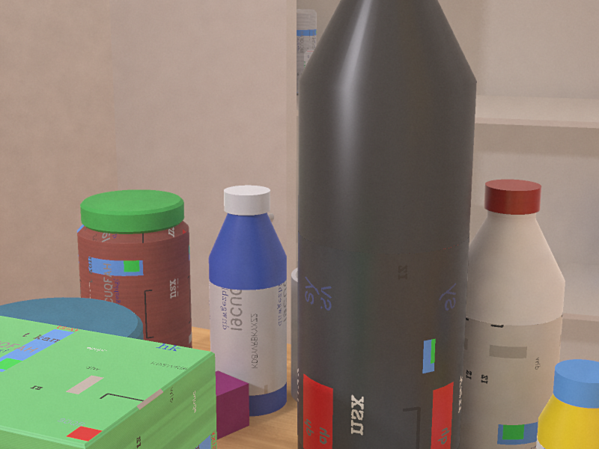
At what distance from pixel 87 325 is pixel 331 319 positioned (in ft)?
0.43

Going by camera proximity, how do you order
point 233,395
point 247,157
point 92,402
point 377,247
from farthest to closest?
point 247,157 > point 233,395 > point 377,247 > point 92,402

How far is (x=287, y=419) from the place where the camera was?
0.64m

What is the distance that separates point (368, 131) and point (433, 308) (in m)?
0.09

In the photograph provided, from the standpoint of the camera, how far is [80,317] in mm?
410

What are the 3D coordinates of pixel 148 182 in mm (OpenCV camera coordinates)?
(-217, -60, 1408)

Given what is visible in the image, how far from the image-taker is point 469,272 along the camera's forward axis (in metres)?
0.53

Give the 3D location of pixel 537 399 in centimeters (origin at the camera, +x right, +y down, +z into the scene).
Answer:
(13.0, 9.6, 53.3)

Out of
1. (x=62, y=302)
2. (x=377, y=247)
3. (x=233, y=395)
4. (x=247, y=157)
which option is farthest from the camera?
(x=247, y=157)

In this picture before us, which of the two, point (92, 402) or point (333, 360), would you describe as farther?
point (333, 360)

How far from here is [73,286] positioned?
3032 mm

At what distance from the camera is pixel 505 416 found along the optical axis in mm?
531

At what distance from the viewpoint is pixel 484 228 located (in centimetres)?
53.2

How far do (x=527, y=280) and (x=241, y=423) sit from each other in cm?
21.6

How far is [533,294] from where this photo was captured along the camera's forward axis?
0.52 metres

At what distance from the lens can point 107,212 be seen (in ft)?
2.04

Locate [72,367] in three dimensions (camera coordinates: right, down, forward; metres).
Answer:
(-0.064, 0.040, 0.275)

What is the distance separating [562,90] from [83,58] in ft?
5.68

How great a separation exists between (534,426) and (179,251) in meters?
0.25

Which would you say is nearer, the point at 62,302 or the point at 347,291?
the point at 62,302

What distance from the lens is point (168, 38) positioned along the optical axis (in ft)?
4.26

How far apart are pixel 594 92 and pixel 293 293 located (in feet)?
3.38

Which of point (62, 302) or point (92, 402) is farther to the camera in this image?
point (62, 302)
